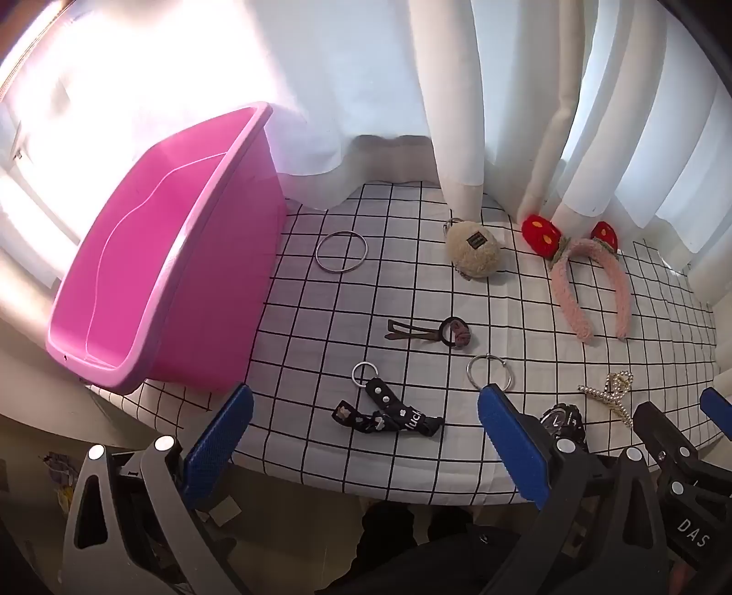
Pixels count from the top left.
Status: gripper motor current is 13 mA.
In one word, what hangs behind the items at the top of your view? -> Curtains
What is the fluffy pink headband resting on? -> It is resting on a white cloth with a black grid pattern.
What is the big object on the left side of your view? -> It is a pink plastic bin.
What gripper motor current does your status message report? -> The reported gripper motor current is 13 mA.
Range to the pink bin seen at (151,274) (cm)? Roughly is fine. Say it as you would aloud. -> thirty-five centimetres
